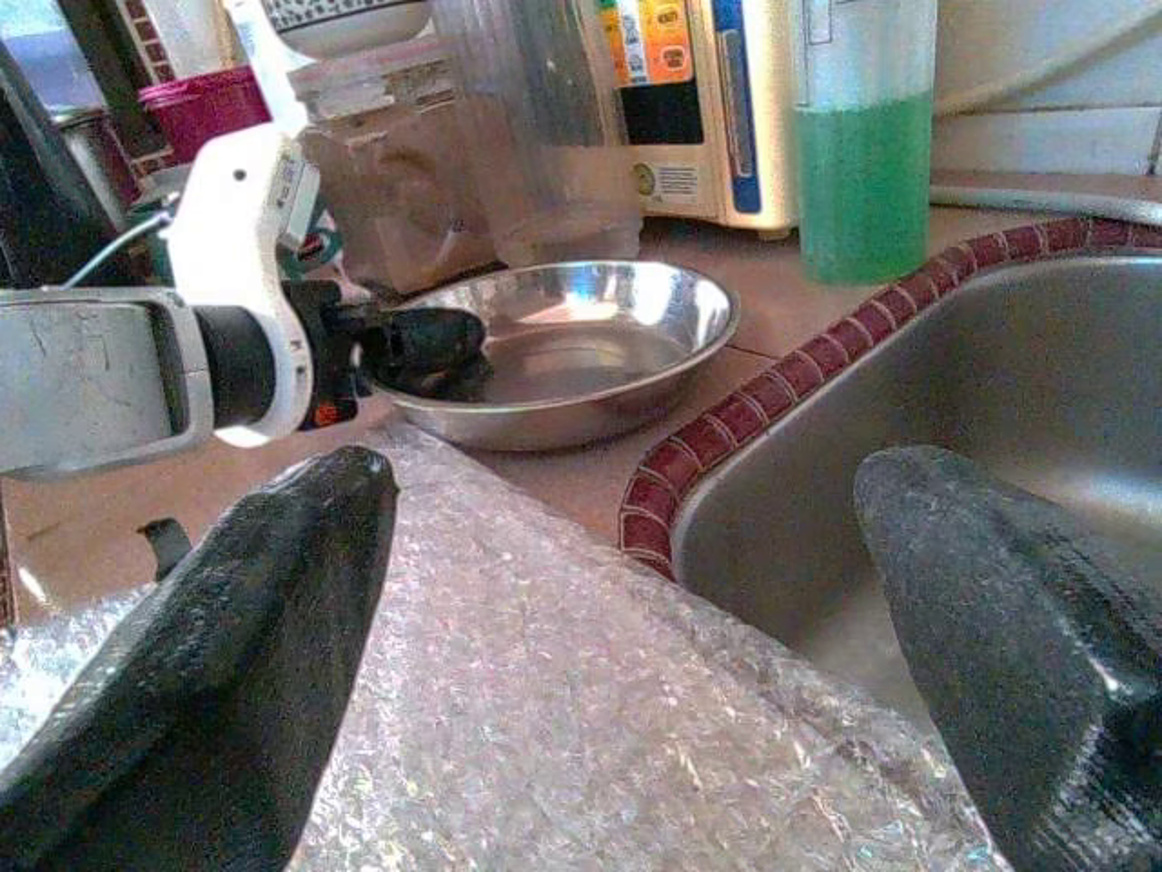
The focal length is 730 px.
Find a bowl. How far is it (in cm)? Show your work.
Location: (320, 28)
Opposite edges: (275, 29), (422, 29)
Apparent size = 422 − 275 = 147 px
Real size ≈ 8.5 cm
Depth = focal length × real size / apparent size = 730 × 8.5 / 147 = 42.2 cm
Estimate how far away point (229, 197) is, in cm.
26.8
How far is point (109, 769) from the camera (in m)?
0.051
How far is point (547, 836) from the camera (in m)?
0.131
